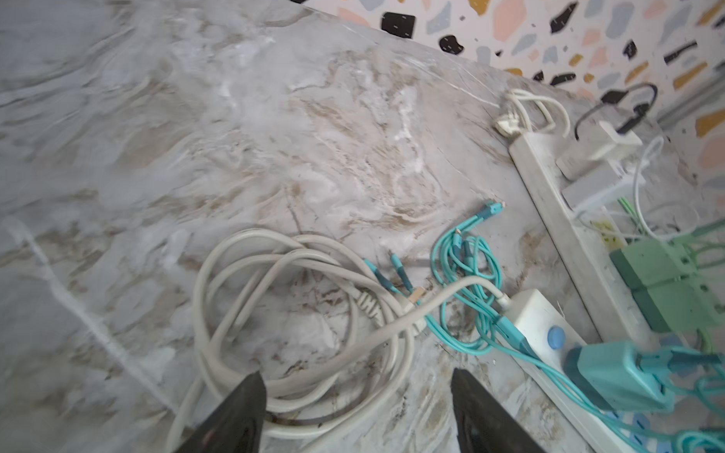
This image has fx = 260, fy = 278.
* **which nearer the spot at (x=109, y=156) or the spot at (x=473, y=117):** The spot at (x=109, y=156).
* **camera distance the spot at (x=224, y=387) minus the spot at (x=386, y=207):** -110 mm.
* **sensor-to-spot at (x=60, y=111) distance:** 207 mm.
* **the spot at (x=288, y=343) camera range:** 183 mm.
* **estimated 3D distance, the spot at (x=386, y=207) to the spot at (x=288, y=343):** 146 mm.
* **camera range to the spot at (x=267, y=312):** 188 mm.
